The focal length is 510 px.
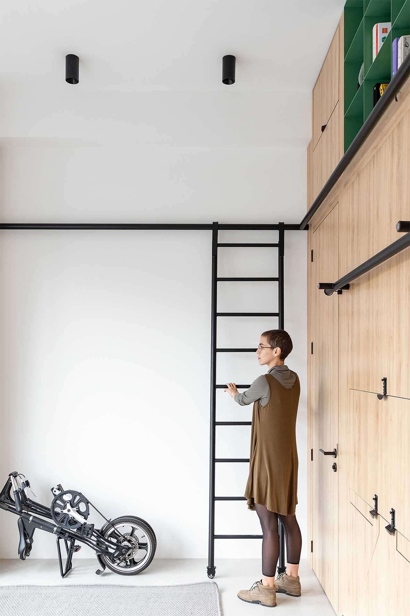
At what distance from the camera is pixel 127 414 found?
3539 mm

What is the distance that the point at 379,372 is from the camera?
205cm

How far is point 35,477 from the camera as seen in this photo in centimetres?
351

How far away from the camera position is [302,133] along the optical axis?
137 inches

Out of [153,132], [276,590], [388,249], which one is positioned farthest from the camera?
[153,132]

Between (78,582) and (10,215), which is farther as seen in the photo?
(10,215)

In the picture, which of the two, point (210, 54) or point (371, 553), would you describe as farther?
point (210, 54)

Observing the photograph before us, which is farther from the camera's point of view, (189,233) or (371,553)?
(189,233)

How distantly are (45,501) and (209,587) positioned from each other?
1.27 meters

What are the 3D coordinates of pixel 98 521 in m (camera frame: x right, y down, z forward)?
(-0.73, 1.46, 3.46)

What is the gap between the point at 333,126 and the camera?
2.82 metres

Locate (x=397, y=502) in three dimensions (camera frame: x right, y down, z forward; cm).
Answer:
(69, 69, 180)

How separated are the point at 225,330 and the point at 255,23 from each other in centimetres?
189

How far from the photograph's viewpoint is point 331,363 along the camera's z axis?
2.88 m

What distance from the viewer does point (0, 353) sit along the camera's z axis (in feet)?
11.8

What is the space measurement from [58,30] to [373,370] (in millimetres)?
2475

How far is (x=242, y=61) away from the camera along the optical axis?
3143 millimetres

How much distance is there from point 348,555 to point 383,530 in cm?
59

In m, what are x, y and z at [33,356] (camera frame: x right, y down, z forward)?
(-1.21, 0.35, 3.58)

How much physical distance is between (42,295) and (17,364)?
20.3 inches

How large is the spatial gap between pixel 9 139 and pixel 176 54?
4.37 feet

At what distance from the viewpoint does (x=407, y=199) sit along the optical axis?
5.79 feet

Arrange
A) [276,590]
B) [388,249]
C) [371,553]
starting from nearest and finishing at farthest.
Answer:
[388,249] → [371,553] → [276,590]
